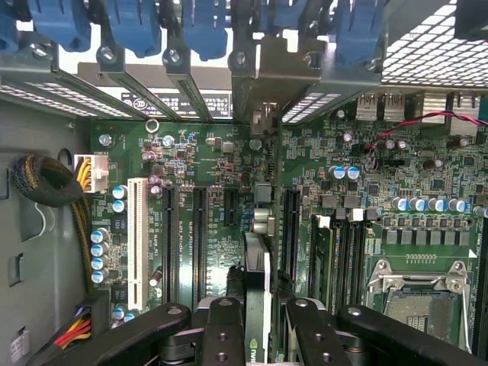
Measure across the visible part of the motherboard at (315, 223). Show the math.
Actual size ≈ 27.4 cm
Edge pixels: (92, 209), (482, 235)
Size in pixels = √((482 - 92)² + (235 - 209)²) = 391 px
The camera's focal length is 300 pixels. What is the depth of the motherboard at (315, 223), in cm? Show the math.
Distance from the camera = focal length · actual size / size in pixels = 300 · 27.4 / 391 = 21.0 cm
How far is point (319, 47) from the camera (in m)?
0.091
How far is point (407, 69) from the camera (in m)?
0.140
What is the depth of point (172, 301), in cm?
20.7
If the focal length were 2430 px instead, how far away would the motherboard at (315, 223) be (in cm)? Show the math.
Distance from the camera = focal length · actual size / size in pixels = 2430 · 27.4 / 391 = 170.3 cm
